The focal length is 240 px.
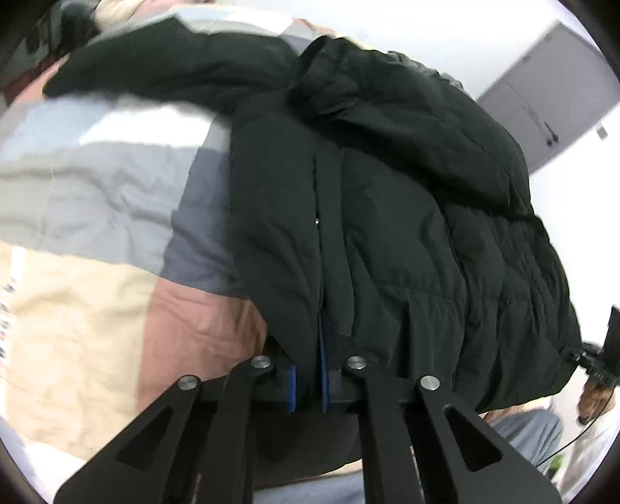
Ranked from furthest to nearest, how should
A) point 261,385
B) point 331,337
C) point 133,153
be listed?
1. point 133,153
2. point 331,337
3. point 261,385

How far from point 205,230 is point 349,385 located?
16.3cm

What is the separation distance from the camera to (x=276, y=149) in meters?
0.172

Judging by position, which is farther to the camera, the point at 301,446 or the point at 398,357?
the point at 398,357

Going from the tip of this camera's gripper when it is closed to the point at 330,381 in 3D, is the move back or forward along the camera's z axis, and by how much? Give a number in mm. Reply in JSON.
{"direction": "back", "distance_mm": 55}

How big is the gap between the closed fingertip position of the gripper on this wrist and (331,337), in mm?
33

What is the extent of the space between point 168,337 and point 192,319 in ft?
0.081

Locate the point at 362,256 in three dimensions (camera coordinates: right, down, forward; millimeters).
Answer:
(42, 0, 182)

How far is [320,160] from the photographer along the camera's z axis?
19.1 cm

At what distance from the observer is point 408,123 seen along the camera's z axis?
0.202 meters

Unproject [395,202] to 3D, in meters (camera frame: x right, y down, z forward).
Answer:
(0.082, -0.050, 0.209)

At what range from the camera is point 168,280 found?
0.547 ft

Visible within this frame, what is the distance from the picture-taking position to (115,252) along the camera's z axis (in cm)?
15.8

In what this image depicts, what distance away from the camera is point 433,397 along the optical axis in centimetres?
6.0

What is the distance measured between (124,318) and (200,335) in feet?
0.226

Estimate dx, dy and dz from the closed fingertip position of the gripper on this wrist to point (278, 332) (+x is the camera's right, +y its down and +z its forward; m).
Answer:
(-0.012, -0.001, -0.029)

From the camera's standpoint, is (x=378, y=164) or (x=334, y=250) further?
(x=378, y=164)

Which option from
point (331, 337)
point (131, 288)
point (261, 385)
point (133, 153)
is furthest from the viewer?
point (133, 153)

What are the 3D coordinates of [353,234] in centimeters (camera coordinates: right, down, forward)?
(3.6, -1.8, 18.6)

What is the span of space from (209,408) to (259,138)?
0.606ft

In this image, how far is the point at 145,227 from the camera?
173mm

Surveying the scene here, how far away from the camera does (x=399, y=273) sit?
0.179m

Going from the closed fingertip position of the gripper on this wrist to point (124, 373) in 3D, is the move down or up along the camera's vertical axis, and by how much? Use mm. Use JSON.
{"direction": "down", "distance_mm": 60}

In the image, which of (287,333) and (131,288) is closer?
(287,333)

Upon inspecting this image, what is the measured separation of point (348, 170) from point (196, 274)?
16.1 cm

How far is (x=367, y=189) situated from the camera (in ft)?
0.658

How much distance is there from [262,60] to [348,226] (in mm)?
223
